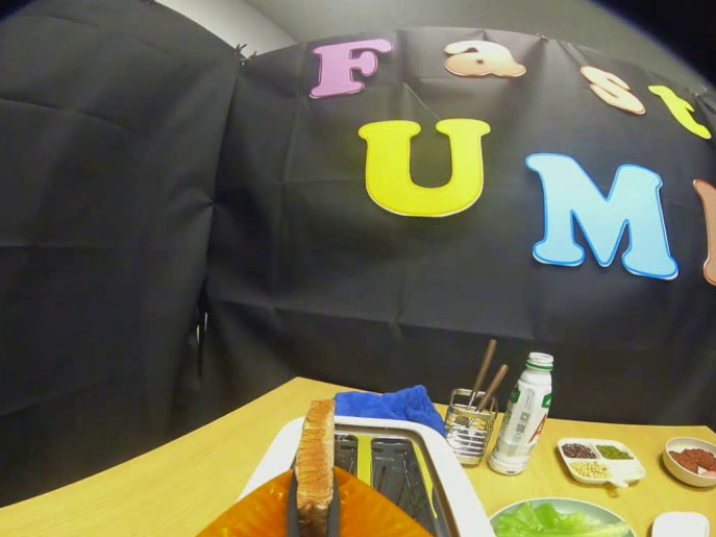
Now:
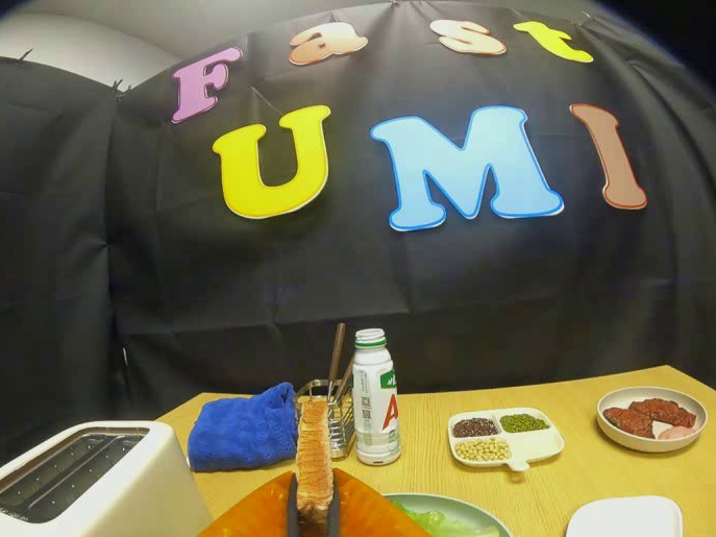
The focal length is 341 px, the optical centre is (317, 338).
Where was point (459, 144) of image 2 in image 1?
[604, 193]
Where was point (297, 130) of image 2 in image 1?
[454, 139]
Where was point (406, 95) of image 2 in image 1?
[559, 132]
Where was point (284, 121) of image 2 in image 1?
[440, 126]
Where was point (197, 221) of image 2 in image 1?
[328, 202]
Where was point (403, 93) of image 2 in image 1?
[556, 129]
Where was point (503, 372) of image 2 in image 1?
[591, 407]
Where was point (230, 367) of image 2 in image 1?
[332, 357]
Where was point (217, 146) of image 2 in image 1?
[364, 132]
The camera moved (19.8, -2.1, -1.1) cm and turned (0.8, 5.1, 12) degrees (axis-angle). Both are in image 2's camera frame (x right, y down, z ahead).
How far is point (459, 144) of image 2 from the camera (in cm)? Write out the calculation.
Match in image 1: (604, 193)
Lens distortion: too large to triangulate
Estimated depth ≈ 54.4 cm
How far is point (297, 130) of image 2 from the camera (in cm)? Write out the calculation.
Match in image 1: (454, 139)
Lens distortion: too large to triangulate
Estimated depth ≈ 66.9 cm
